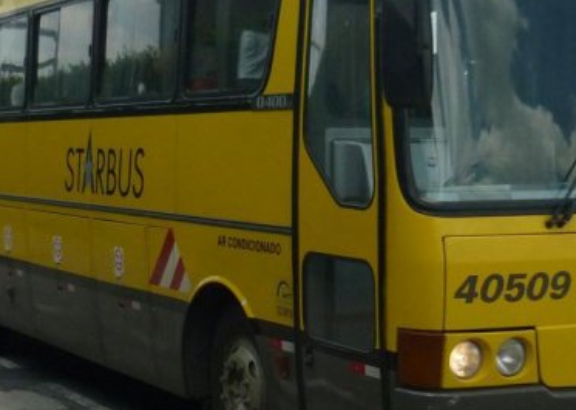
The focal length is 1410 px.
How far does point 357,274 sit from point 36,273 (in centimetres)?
536

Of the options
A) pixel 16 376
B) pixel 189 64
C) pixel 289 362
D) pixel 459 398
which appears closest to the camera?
pixel 459 398

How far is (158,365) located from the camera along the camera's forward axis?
8985mm

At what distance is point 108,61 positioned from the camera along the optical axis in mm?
9904

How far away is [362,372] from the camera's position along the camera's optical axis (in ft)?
21.2

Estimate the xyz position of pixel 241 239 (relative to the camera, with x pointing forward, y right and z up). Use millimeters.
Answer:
(7742, -254, -186)

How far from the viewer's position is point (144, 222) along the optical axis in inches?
359

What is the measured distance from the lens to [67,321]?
35.1 ft

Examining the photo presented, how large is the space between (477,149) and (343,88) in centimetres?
83

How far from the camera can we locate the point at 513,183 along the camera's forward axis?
20.5 feet

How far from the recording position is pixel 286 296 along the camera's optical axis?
23.7 ft

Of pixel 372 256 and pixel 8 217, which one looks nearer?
pixel 372 256

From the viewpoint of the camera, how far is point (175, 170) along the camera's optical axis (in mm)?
8641

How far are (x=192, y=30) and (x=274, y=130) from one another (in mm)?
1482

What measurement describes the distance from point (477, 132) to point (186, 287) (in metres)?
2.80

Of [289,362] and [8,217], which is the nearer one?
[289,362]

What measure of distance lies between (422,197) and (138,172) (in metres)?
3.47

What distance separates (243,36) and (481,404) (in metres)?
2.80

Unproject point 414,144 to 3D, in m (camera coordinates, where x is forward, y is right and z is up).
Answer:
(6.23, 0.56, 0.27)

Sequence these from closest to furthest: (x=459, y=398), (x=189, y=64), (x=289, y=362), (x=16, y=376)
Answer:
(x=459, y=398) < (x=289, y=362) < (x=189, y=64) < (x=16, y=376)

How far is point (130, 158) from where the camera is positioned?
30.7 ft

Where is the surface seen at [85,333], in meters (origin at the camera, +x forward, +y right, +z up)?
(10.33, -1.47, -0.93)
